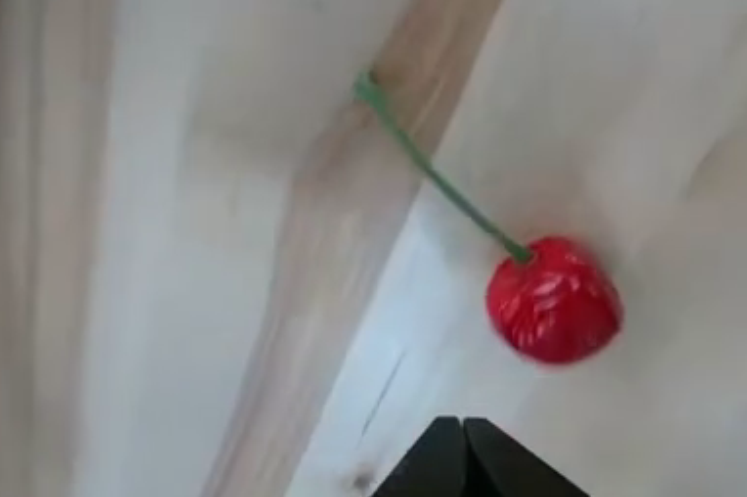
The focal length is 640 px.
Query: For a two-finger grasp, how wide is the red cherry (millimeters)?
Result: 22 mm
Query: How far away does the thin stem sit from the point where this was shot (millimeters)?
Result: 110 mm
